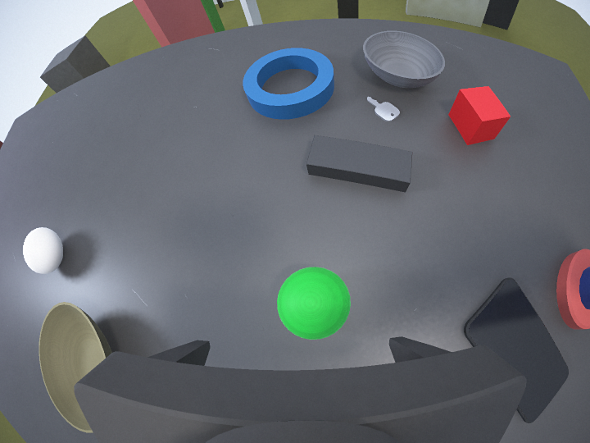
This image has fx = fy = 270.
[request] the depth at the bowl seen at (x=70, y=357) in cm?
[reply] Approx. 23.3 cm
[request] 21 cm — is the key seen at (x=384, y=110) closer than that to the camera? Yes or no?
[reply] No
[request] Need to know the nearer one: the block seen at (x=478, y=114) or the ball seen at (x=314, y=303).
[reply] The ball
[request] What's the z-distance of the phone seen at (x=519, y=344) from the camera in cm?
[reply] Approx. 17.2 cm
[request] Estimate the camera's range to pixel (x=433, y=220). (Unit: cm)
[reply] Approx. 23.4 cm
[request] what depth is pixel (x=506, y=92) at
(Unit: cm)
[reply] Approx. 26.8 cm
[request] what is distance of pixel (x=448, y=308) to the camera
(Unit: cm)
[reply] Approx. 20.6 cm
